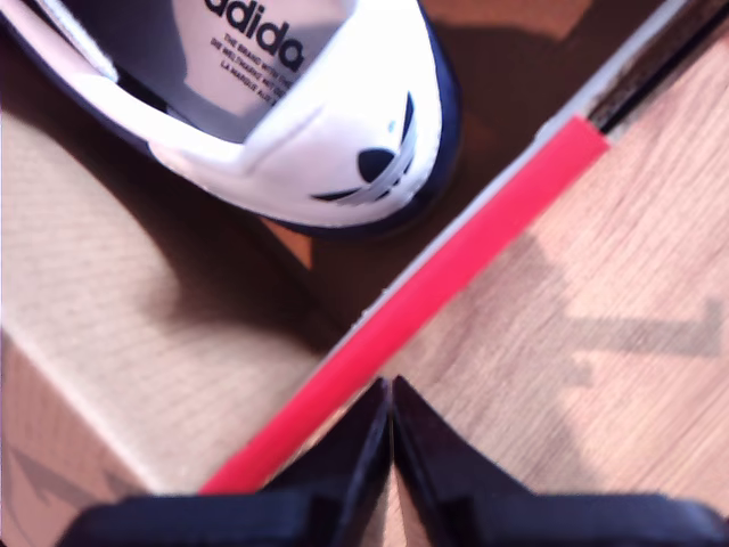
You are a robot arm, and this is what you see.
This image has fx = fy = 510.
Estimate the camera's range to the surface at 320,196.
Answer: 0.104 m, roughly.
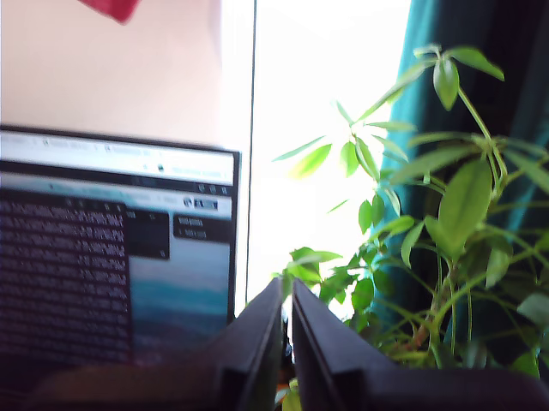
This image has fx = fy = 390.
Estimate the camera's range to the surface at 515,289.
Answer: 0.378 m, roughly.
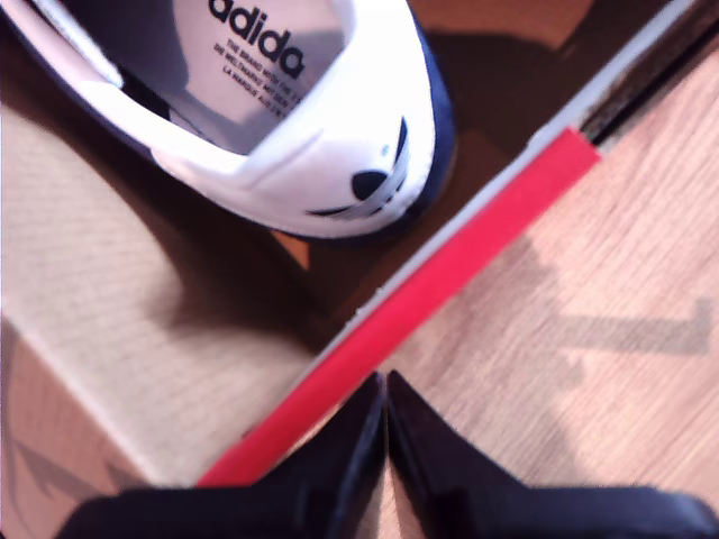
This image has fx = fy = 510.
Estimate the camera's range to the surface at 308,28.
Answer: 0.144 m, roughly.
